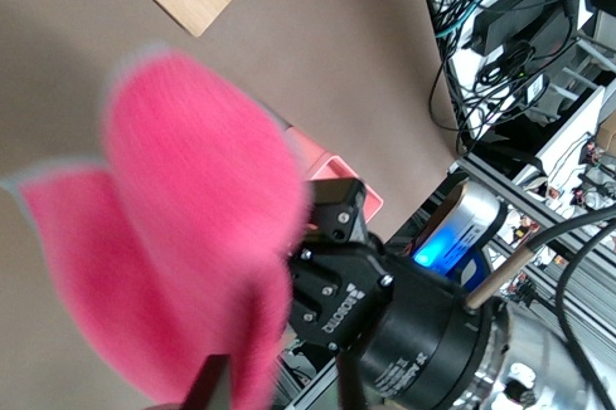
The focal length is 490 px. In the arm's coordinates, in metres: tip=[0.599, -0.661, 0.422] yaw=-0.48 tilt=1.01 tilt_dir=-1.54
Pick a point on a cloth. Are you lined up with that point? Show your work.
Cloth: at (183, 232)
Where the gripper would land, going straight down: (222, 303)
Error right in the picture ≈ 0.002 m
Error up in the picture ≈ 0.018 m
Picture right, in the arm's axes = (cos(yaw), sin(yaw)) = (cos(-0.48), sin(-0.48)) = (0.887, -0.462)
Picture up, in the arm's axes = (-sin(yaw), cos(yaw)) = (0.462, 0.887)
Move = error right · picture right + error up · picture up = 0.002 · (0.887, -0.462) + 0.018 · (0.462, 0.887) = (0.010, 0.015) m
Goal = tip + move = (0.599, -0.661) + (0.010, 0.015) = (0.609, -0.646) m
Distance to move = √(0.010² + 0.015²) = 0.018 m
Lined up (within 0.02 m)? 0.018 < 0.02, so yes
